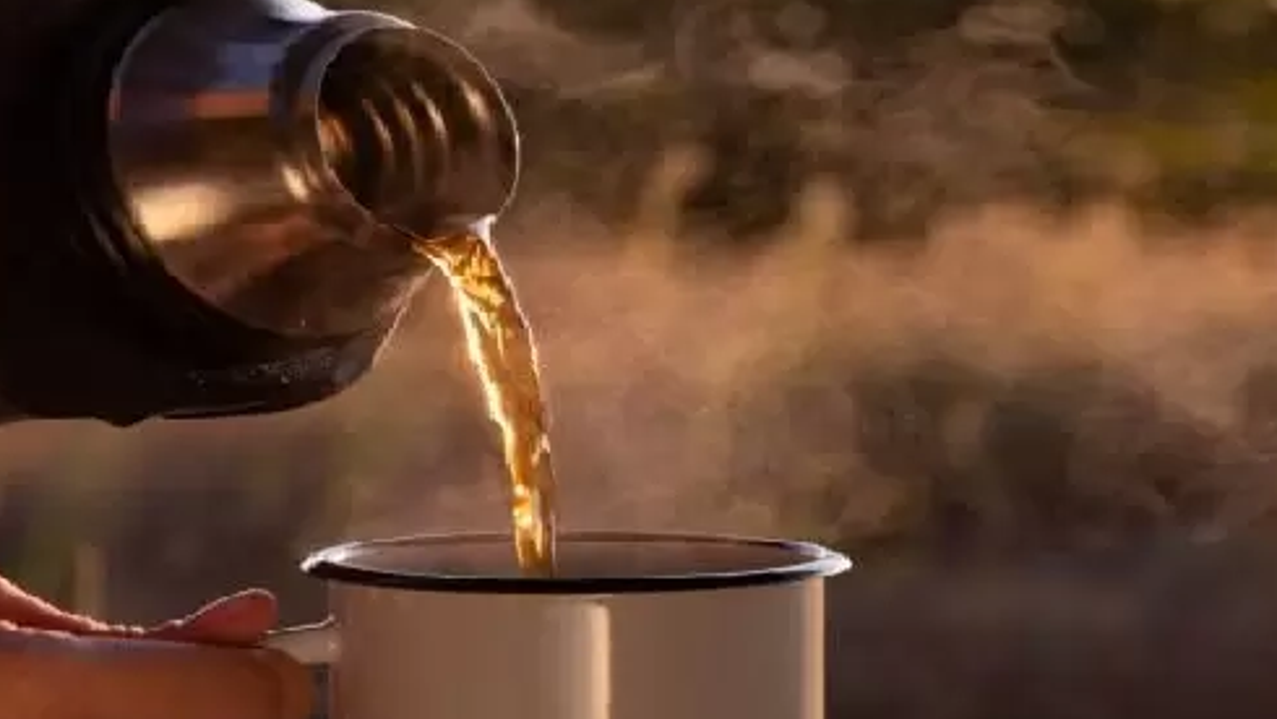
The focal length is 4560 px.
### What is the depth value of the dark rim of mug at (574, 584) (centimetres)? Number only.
75.8

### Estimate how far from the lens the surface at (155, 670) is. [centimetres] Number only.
76.4

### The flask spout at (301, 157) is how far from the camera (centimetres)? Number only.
77.5

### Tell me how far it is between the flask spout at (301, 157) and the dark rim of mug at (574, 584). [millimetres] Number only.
88

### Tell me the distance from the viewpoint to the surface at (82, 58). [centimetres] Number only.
78.6

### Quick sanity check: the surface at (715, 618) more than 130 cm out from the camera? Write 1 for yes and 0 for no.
0

